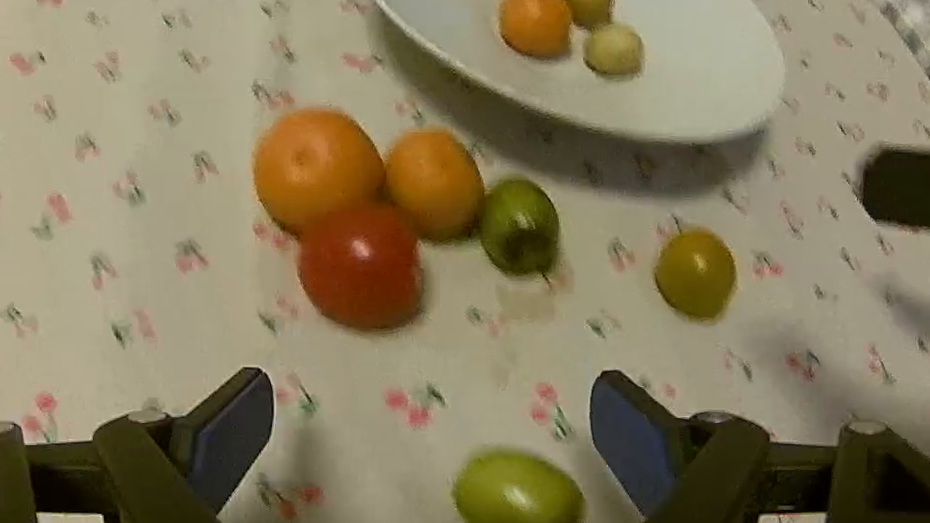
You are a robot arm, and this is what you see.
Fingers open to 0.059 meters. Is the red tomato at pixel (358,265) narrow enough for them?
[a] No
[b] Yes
b
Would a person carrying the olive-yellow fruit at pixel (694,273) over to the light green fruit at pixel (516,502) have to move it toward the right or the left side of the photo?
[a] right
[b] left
b
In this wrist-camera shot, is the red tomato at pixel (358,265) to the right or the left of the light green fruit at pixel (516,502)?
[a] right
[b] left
b
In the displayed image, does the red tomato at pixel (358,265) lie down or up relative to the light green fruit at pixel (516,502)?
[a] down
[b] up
b
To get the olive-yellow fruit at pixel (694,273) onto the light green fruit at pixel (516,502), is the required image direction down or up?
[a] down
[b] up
a
